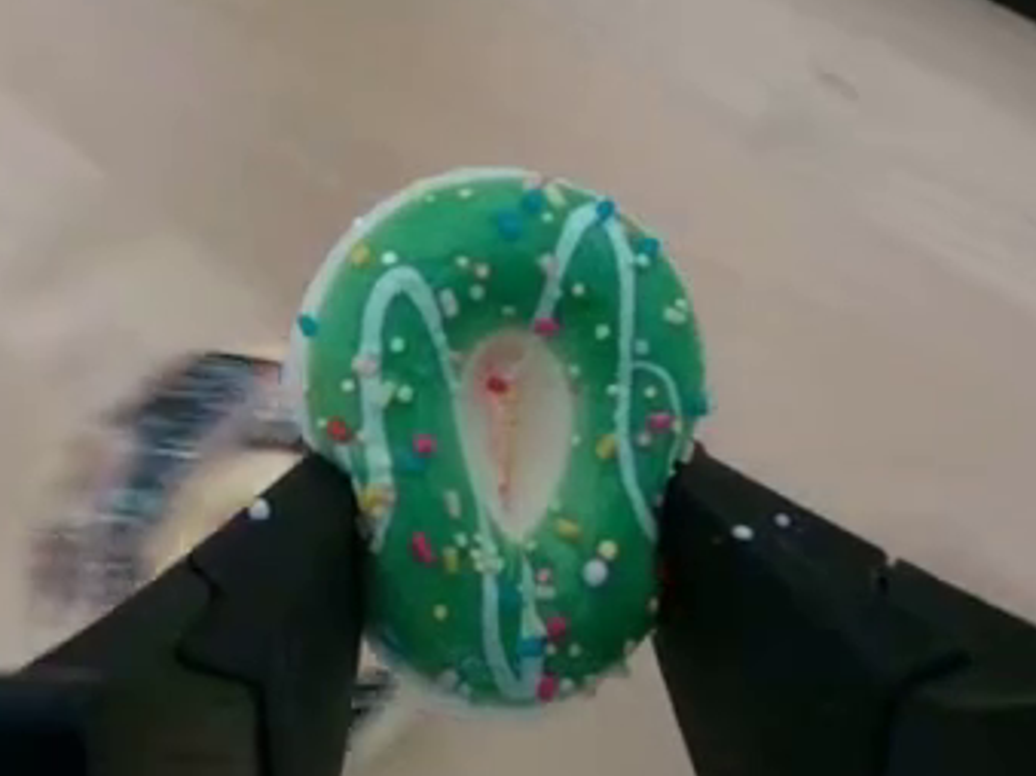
How long is the small green donut physically (centimetres)? Just the number.
Answer:
4.9
What's the minimum gripper opening that fits around the small green donut (centimetres)? Just the number.
Answer:
3.5
Range to the small green donut (centimetres)? Just the number.
Answer:
9.4
